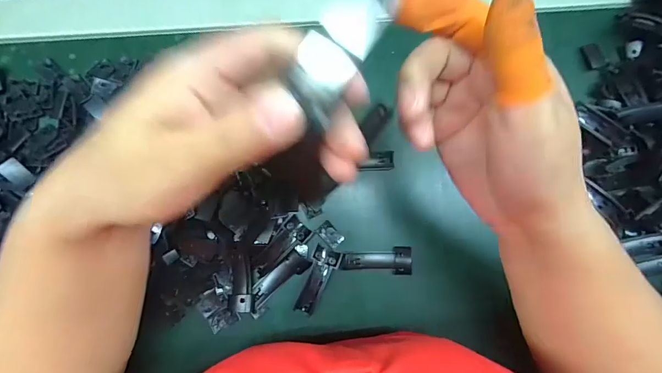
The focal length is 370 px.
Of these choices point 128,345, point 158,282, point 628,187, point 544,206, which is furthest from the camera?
point 628,187

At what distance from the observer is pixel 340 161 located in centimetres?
15.6

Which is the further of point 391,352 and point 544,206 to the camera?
point 391,352

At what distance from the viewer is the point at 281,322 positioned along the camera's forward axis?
0.326m

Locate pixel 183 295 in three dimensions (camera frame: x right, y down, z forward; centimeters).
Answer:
(-12.8, 9.5, 32.0)

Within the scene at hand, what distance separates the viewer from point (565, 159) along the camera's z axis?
0.175 metres

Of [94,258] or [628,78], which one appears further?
[628,78]

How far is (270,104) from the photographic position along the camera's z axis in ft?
0.448

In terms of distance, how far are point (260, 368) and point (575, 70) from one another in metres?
0.385

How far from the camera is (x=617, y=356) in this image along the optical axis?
0.745 feet

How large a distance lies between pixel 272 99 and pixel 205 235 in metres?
0.217

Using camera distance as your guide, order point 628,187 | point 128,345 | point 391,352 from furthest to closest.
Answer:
point 628,187
point 128,345
point 391,352

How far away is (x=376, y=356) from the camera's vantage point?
231mm

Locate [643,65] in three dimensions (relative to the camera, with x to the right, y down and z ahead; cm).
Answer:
(29.7, -11.5, 35.2)

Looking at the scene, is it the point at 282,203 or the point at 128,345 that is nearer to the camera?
the point at 128,345

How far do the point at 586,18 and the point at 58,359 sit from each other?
518mm

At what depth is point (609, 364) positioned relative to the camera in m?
0.233

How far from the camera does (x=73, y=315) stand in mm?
209

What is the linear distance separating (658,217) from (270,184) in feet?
1.162

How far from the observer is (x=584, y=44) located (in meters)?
0.364

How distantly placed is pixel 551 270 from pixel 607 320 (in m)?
0.053

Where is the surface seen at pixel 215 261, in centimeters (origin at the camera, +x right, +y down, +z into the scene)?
(-10.0, 6.5, 32.2)

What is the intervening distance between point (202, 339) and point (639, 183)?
424 millimetres
